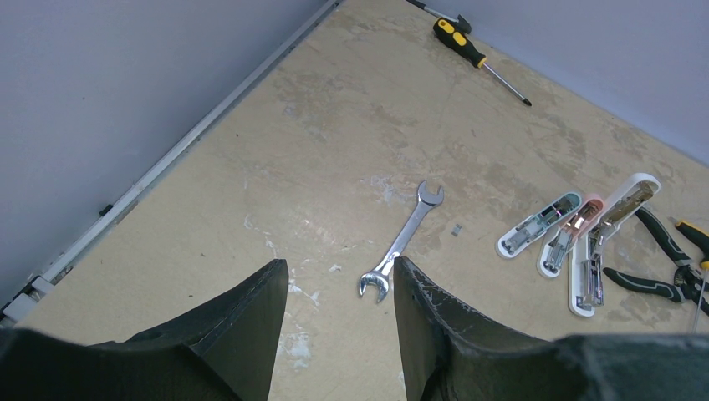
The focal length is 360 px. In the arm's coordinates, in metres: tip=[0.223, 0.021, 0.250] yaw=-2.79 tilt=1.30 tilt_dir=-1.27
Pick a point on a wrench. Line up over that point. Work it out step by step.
Wrench: at (375, 277)
Where the gripper would land: (309, 333)
Gap right in the image ≈ 0.069 m
Gap up in the image ≈ 0.060 m
Image right, in the arm's axes = (cos(yaw), sin(yaw)) = (cos(-2.79), sin(-2.79)) = (-0.939, -0.344)
Image up, in the arm's axes = (-sin(yaw), cos(yaw)) = (0.344, -0.939)
Move = gap right · image right + gap up · image up = 0.069 · (-0.939, -0.344) + 0.060 · (0.344, -0.939) = (-0.044, -0.080) m
Target = tip + move = (0.223, 0.021) + (-0.044, -0.080) = (0.179, -0.059) m
Distance to move = √((-0.044)² + (-0.080)²) = 0.091 m
Already lined up (within 0.02 m)? 0.091 ≥ 0.02, so no
